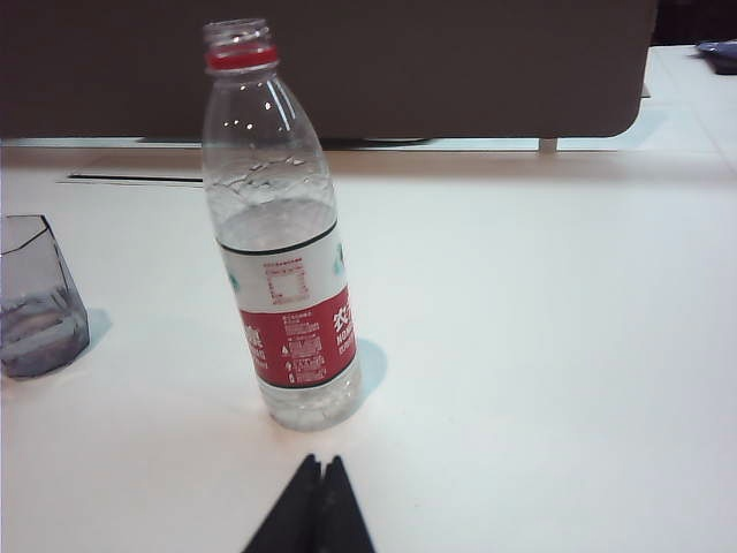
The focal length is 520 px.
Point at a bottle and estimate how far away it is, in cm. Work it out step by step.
Pixel: (265, 166)
Endpoints: (215, 236), (336, 211)
Apparent span = sqrt((336 - 215)^2 + (236 - 211)^2) = 124 px
Real span: about 6.3 cm
Distance from the camera = focal length * real span / apparent span = 520 * 6.3 / 124 = 26.4 cm
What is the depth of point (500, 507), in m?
0.266
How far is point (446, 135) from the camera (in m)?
0.709
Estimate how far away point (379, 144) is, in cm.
78.7
